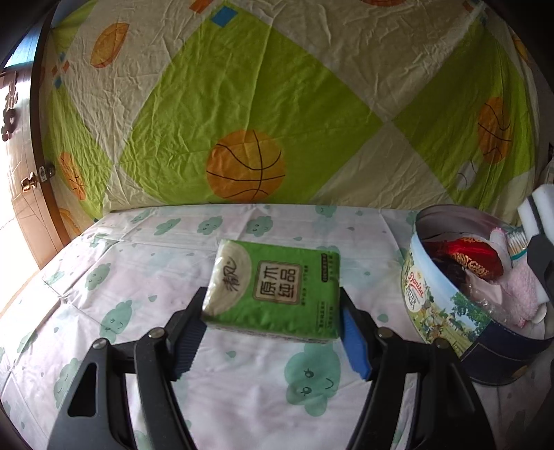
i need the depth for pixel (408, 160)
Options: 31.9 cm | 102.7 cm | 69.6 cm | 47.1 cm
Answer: 31.9 cm
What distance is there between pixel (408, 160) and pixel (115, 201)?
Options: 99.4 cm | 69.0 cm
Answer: 69.0 cm
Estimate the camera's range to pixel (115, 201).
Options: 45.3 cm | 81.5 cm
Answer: 45.3 cm
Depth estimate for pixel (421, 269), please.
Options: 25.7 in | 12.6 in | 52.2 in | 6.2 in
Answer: 6.2 in
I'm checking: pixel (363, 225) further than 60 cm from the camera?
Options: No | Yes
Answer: No
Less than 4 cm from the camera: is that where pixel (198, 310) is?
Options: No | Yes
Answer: No
